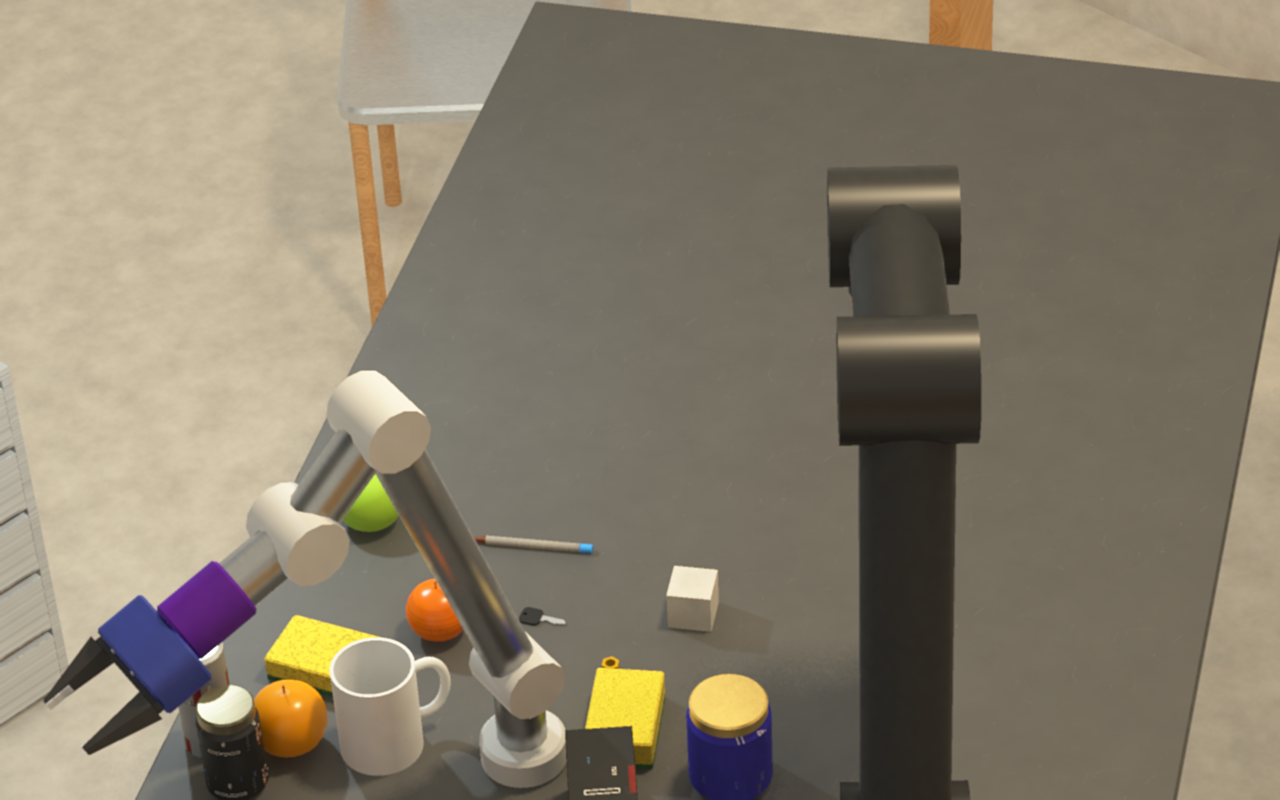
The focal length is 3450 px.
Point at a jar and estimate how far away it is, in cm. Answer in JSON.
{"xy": [729, 738], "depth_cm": 327.6}
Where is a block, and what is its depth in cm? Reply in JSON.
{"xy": [692, 598], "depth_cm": 349.4}
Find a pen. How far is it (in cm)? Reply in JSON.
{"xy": [535, 544], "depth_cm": 362.2}
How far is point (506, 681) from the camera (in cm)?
327.6
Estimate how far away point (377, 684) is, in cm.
341.2
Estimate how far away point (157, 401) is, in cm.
530.8
